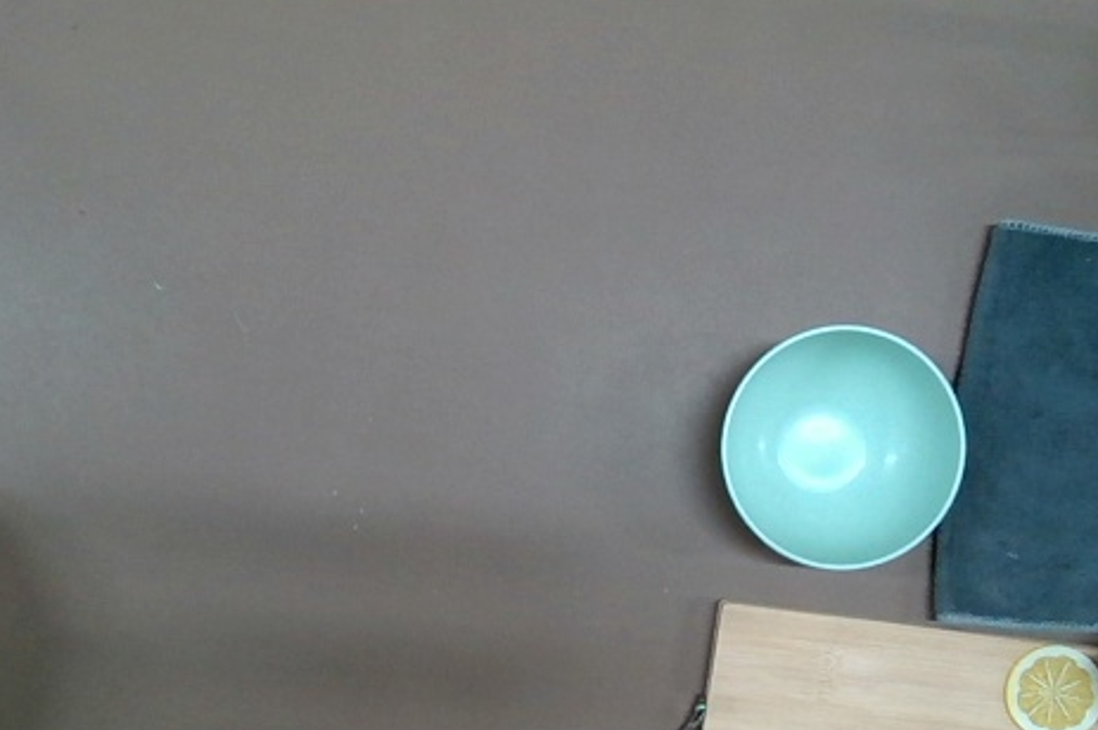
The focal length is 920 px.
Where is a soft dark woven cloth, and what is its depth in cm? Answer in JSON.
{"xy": [1075, 309], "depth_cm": 53.8}
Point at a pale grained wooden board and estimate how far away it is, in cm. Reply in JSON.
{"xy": [871, 724], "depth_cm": 54.9}
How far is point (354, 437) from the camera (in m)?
0.552
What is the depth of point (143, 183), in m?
0.545
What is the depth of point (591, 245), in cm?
54.3
